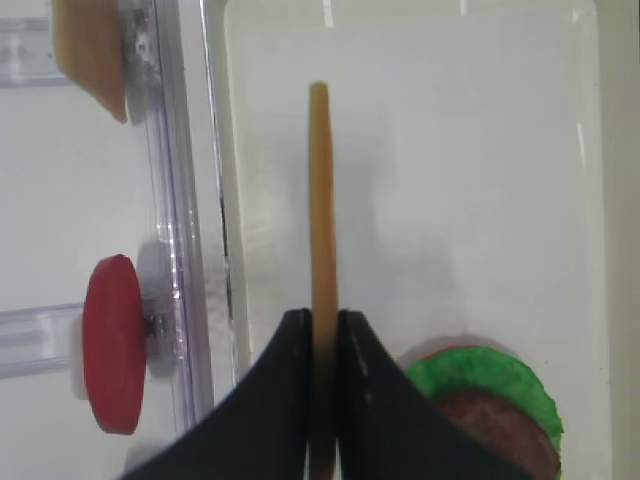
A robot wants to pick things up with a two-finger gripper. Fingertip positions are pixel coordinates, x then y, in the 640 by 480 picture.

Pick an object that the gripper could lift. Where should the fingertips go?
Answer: [[75, 346], [162, 332]]

